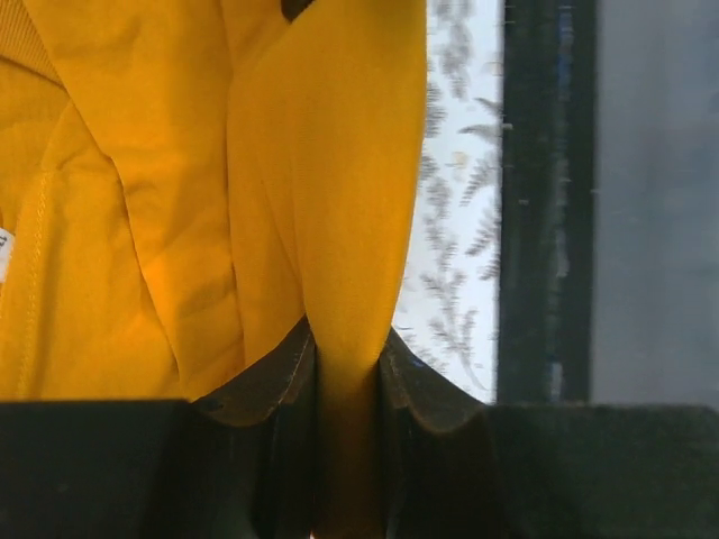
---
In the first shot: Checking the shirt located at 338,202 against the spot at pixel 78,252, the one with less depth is the shirt located at 338,202.
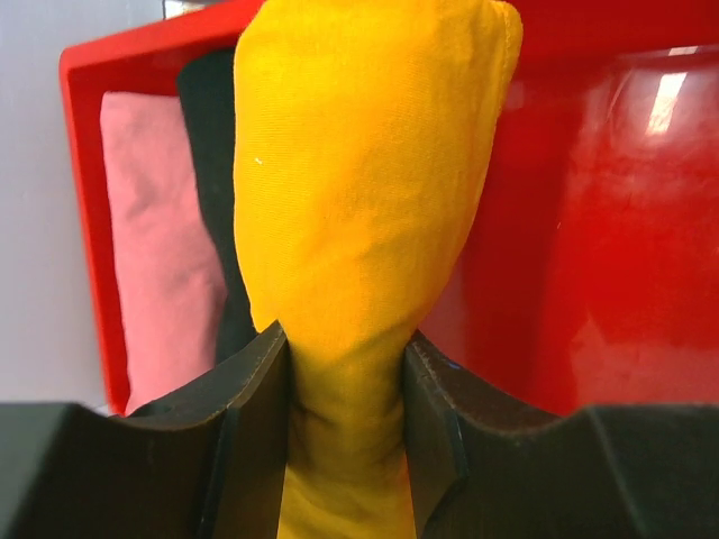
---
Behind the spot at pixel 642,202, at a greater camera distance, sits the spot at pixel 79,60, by 10.8 centimetres.
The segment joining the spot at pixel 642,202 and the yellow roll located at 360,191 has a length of 13.3 centimetres.
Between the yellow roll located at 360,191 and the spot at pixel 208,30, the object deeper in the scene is the spot at pixel 208,30.
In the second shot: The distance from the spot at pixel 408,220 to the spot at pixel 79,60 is 28.6 centimetres.
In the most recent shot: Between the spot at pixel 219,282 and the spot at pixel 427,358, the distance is 23.3 centimetres.
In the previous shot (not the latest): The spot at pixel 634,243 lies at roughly 40.1 centimetres from the camera.
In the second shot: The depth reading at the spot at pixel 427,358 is 10.4 centimetres.
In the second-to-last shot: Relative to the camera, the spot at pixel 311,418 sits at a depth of 8.2 centimetres.
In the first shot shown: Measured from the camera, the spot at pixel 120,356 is 15.2 centimetres away.
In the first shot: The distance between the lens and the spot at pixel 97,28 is 14.3 centimetres.
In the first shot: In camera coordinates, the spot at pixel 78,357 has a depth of 14.5 centimetres.
